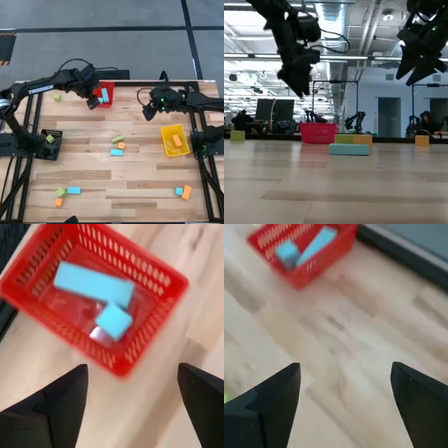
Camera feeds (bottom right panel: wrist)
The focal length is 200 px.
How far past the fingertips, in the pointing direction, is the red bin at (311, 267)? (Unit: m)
Looking down the gripper's axis, the fingertips are behind the red bin at (311, 267) by 0.226 metres.
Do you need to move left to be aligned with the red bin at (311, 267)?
Yes.
